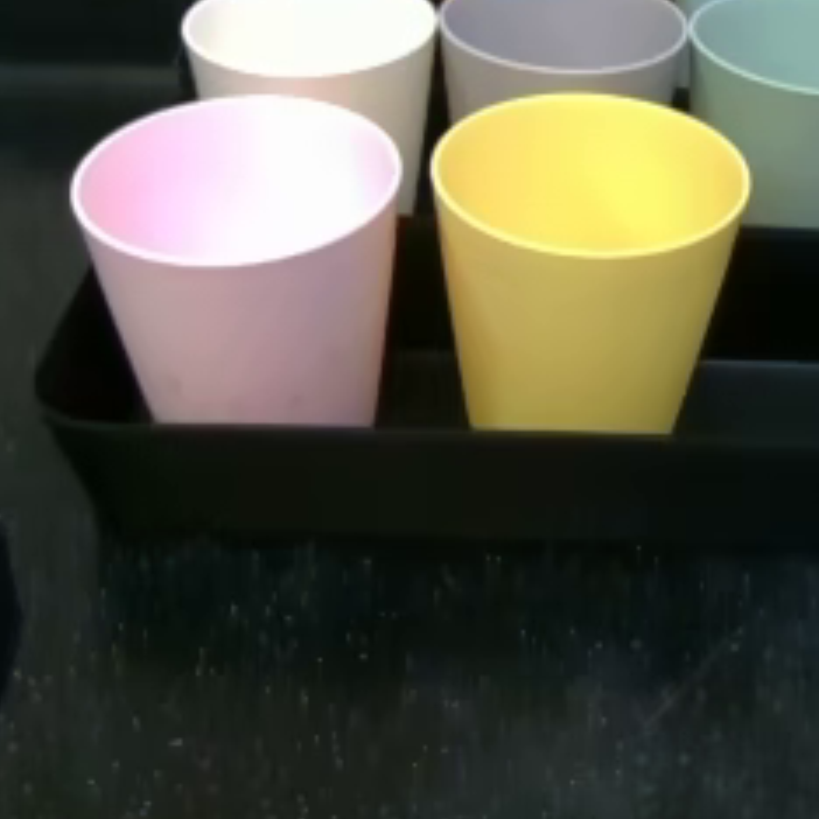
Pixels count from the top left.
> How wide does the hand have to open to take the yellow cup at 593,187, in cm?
About 6.3 cm across.
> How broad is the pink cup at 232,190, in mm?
Just about 65 mm.
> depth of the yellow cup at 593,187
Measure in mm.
Close to 298 mm.
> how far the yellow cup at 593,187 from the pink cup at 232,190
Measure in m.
Roughly 0.093 m.
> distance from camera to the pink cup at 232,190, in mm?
I'd say 290 mm.
